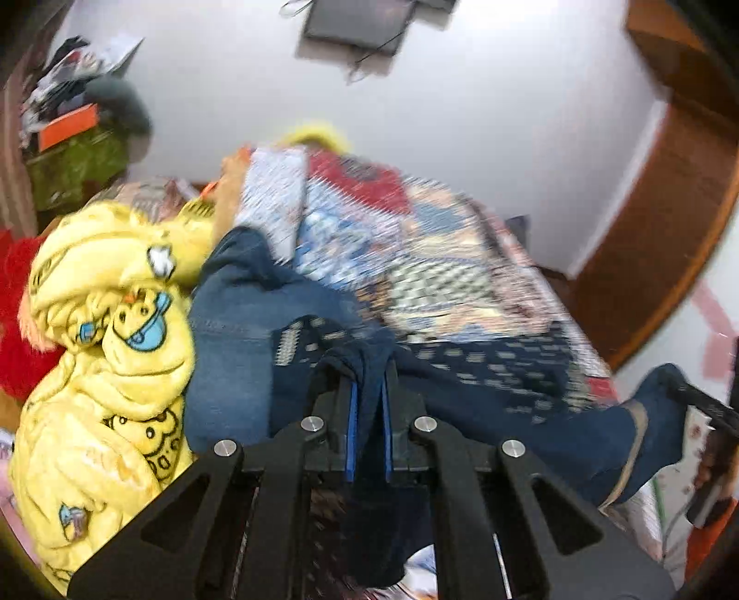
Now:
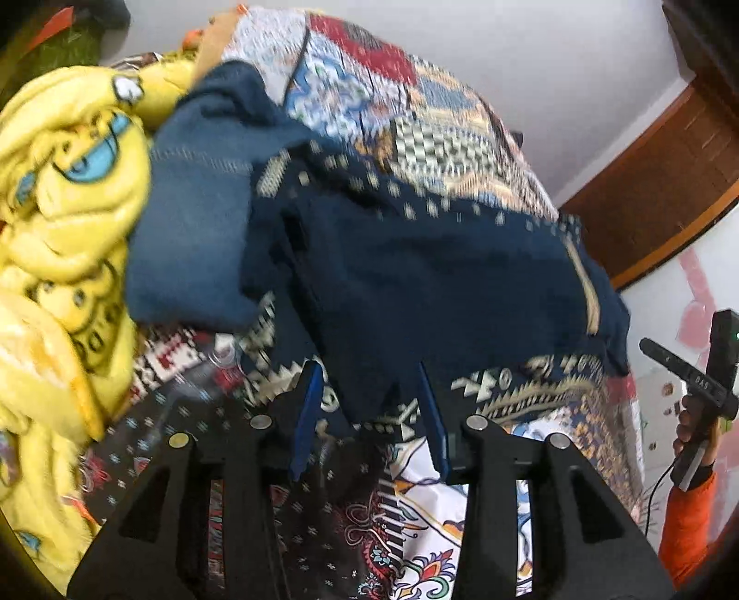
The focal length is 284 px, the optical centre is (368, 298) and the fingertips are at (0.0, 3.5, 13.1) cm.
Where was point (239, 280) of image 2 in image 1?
[268, 430]
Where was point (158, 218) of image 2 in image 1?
[204, 381]
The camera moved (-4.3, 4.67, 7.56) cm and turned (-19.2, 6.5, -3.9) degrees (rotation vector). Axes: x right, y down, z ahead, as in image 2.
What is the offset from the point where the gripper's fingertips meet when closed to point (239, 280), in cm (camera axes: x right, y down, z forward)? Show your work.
In image 1: (268, 430)
Lens distortion: too large to triangulate
Depth ~ 17.4 cm
Right of the camera ~ -8.5 cm
Down from the camera ~ -1.2 cm
From the fingertips = (right, down, depth) - fingertips = (-8.5, -1.2, 17.4) - (0.0, 3.5, 13.1) = (-8.5, -4.7, 4.3) cm
Between the fingers? no
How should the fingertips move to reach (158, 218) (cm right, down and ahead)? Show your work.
In image 1: (204, 381)
Lens distortion: too large to triangulate
Depth ~ 15.1 cm
Right of the camera ~ -14.6 cm
Down from the camera ~ -5.6 cm
From the fingertips = (right, down, depth) - fingertips = (-14.6, -5.6, 15.1) - (0.0, 3.5, 13.1) = (-14.6, -9.1, 2.0) cm
Between the fingers? no
